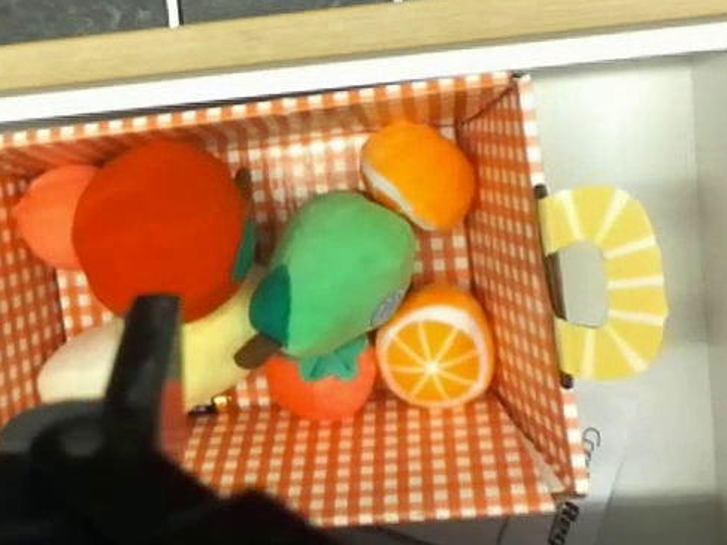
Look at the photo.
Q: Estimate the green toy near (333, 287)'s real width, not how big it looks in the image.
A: 2 in.
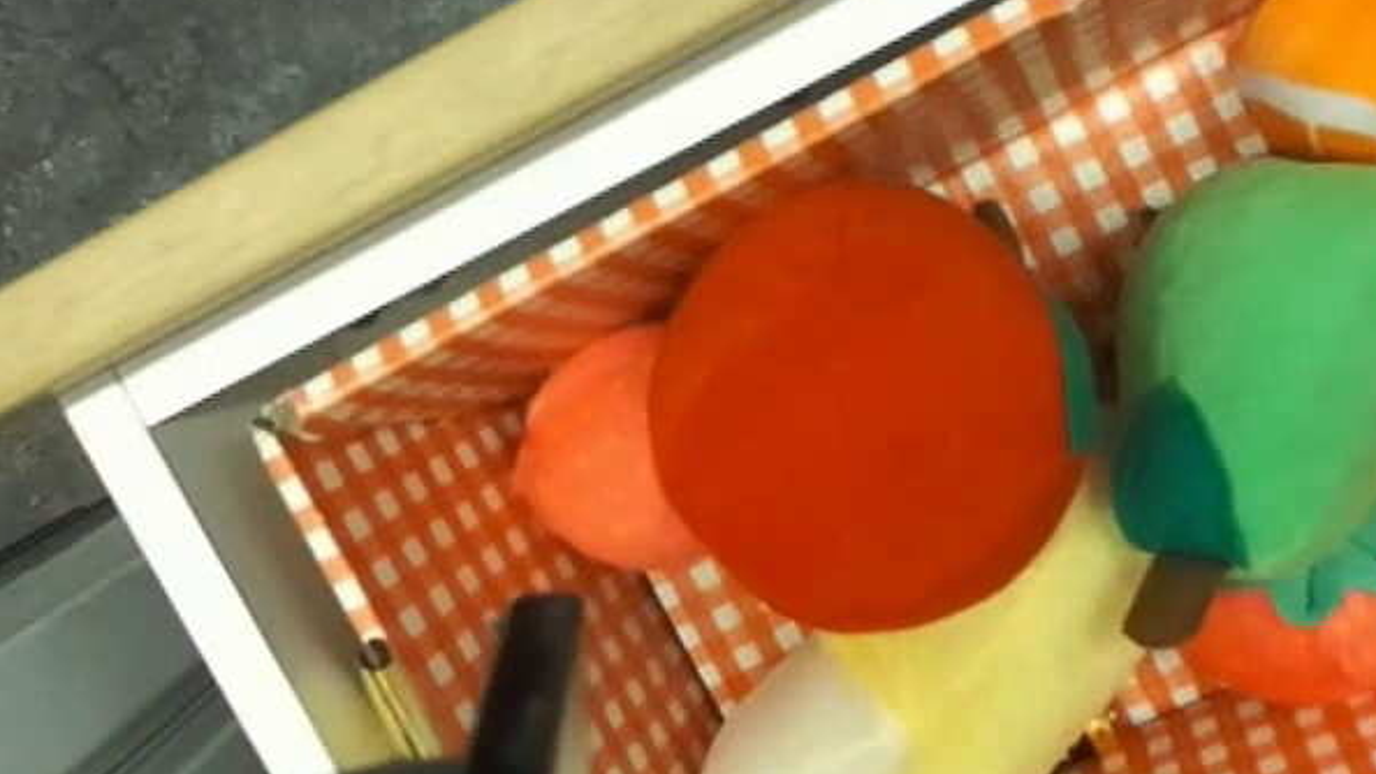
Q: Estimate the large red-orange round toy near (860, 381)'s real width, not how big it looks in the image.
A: 3 in.
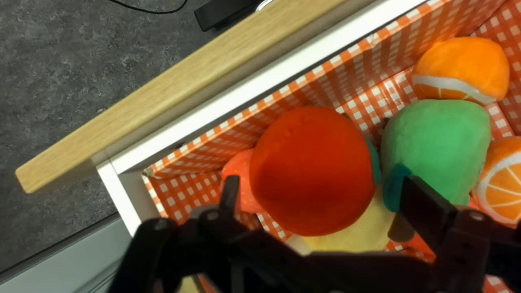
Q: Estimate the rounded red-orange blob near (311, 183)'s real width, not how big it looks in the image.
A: 3 in.
